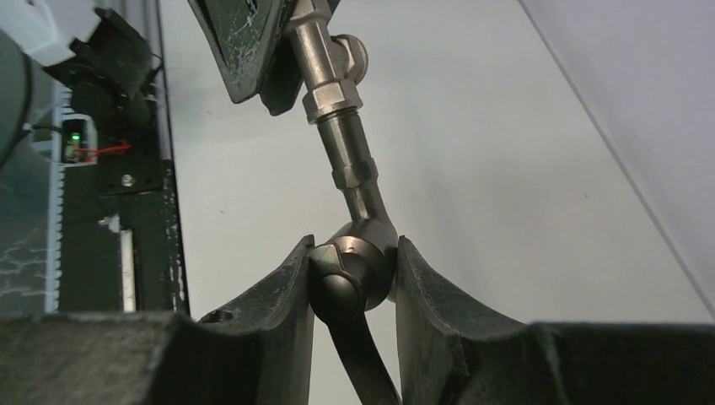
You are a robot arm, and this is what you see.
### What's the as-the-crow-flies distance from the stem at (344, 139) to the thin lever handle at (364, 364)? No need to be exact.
~9cm

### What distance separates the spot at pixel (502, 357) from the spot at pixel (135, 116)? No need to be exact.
~50cm

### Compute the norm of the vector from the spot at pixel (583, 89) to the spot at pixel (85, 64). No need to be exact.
~78cm

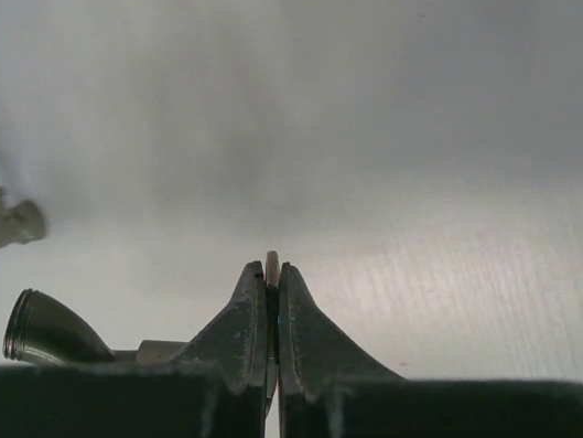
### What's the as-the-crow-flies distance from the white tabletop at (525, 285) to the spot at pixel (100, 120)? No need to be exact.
~20cm

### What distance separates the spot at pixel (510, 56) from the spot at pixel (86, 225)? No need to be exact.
~23cm

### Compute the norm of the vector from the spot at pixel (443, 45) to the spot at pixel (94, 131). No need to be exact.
~17cm

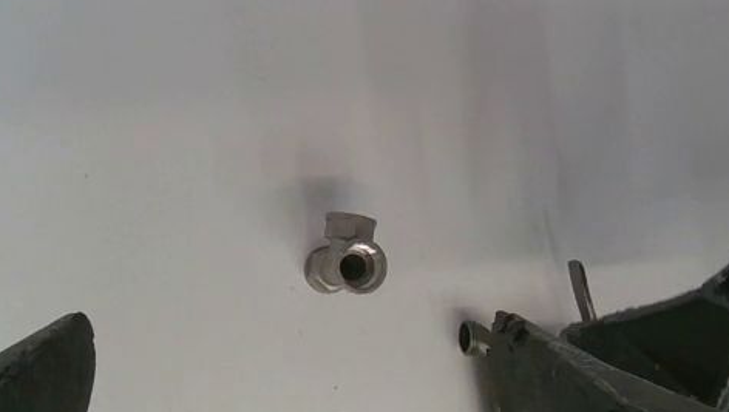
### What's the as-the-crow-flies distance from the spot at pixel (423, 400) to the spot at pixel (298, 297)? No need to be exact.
~9cm

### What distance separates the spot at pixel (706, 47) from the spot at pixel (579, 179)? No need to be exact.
~14cm

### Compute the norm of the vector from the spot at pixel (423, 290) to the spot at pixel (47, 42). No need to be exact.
~24cm

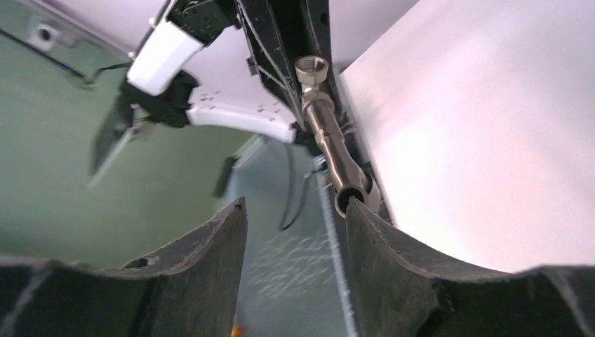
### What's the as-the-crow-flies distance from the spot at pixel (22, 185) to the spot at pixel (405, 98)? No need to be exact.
~172cm

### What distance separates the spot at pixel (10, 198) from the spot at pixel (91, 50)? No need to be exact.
~122cm

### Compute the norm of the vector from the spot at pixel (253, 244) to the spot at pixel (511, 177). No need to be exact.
~57cm

